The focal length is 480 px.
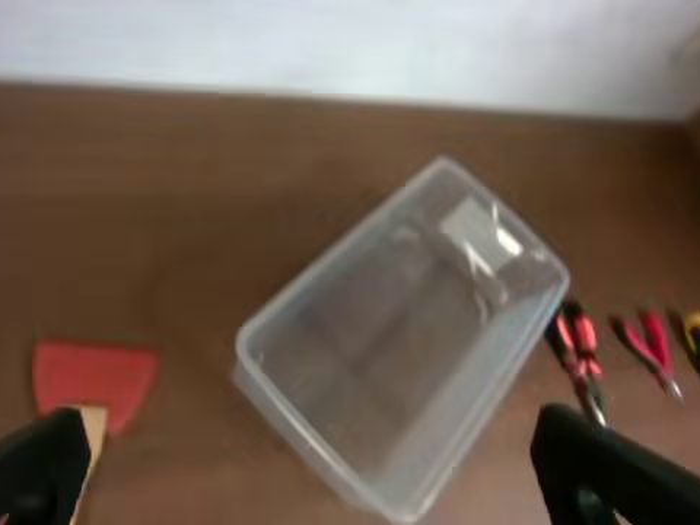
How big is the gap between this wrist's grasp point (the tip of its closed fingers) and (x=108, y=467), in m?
0.344

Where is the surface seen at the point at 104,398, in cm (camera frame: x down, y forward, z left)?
(11.2, 37.1, 20.1)

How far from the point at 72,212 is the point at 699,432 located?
0.758 meters

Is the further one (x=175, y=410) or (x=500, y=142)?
(x=500, y=142)

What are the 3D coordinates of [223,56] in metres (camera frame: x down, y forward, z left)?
(-0.238, 0.535, 0.146)

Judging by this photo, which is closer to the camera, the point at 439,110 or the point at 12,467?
the point at 12,467

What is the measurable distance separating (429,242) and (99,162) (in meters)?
0.382

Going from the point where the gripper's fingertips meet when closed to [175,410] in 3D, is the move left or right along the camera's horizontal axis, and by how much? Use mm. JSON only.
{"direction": "left", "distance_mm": 141}

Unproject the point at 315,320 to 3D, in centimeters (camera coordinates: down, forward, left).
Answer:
(5.9, 48.2, 3.6)

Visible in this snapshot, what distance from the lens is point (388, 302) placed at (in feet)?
1.721

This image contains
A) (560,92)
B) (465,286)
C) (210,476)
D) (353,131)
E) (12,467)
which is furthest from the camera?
(560,92)

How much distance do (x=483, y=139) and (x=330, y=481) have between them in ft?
1.733

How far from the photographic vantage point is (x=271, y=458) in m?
0.407

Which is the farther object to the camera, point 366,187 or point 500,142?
point 500,142

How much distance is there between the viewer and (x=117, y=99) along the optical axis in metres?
0.517

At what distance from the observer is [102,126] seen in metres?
0.495

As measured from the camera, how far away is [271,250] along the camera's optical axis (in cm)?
50.1

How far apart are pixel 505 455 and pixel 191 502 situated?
31.0cm

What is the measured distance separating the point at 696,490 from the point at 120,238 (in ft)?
1.541

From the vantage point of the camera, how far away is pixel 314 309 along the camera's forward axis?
0.487 meters

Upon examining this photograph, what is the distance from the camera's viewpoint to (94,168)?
469mm

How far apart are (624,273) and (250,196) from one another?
53.3 cm

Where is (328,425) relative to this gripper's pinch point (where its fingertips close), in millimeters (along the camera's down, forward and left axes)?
(117, 344, 12)

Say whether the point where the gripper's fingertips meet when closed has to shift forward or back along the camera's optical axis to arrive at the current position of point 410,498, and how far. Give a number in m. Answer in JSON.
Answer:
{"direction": "forward", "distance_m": 0.251}

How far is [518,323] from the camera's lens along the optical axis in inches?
19.32

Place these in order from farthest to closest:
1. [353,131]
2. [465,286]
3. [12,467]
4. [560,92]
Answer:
[560,92], [353,131], [465,286], [12,467]

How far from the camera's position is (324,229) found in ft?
1.765
